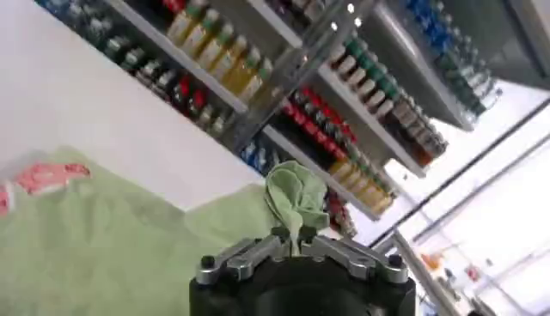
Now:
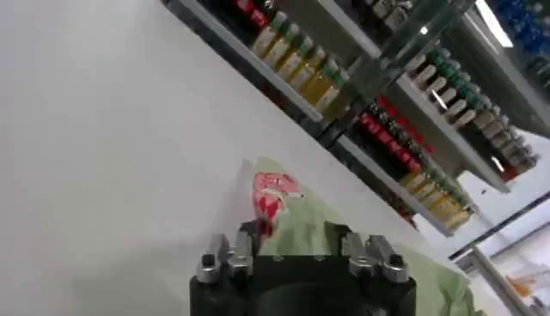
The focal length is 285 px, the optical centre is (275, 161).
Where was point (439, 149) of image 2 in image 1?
[365, 139]
